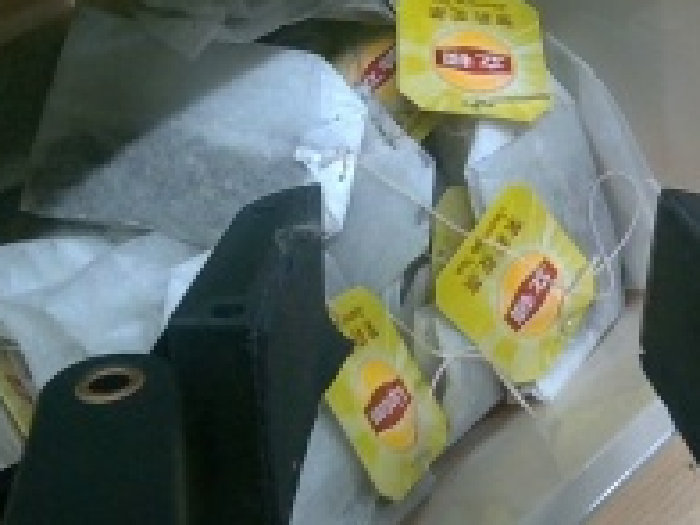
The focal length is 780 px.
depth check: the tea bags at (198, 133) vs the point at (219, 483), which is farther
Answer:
the tea bags at (198, 133)
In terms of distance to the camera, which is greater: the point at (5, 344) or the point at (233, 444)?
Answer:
the point at (5, 344)
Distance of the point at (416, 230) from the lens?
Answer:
~141 millimeters
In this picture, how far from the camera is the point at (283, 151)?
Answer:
~140 millimeters
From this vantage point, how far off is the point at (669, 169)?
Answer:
~152 millimeters
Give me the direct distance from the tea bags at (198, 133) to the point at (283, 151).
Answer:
~16 millimeters
